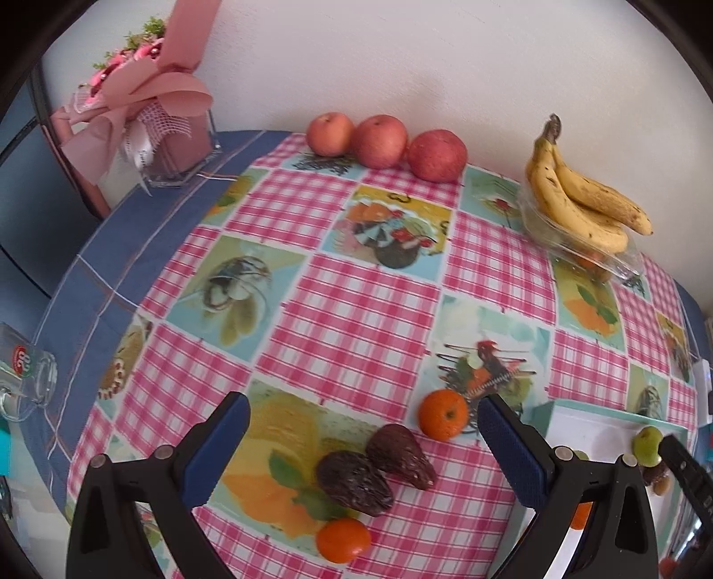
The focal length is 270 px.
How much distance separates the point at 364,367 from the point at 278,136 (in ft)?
1.392

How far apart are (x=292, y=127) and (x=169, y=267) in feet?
1.072

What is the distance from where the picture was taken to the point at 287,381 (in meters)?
0.202

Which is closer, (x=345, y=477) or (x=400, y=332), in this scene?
(x=345, y=477)

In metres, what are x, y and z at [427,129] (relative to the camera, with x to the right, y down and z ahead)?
(0.099, -0.276, 0.333)

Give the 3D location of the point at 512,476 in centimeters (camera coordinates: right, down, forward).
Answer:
(5.1, 5.5, 7.0)

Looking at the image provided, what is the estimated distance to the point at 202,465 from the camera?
0.210 feet

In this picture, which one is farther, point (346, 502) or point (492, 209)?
point (492, 209)

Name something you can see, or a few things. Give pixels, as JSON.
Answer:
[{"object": "glass", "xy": [26, 374]}, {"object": "pink gift bouquet", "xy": [142, 103]}]

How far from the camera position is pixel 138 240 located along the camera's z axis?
28.0 cm

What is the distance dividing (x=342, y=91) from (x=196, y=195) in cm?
27.0

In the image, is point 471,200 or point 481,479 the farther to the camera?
point 471,200

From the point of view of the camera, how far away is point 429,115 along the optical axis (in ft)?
1.027

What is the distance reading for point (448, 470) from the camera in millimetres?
170

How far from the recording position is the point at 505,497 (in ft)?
0.510

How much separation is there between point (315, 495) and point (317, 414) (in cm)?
6.2

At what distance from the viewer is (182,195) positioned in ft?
1.051

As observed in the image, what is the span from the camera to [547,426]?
154mm
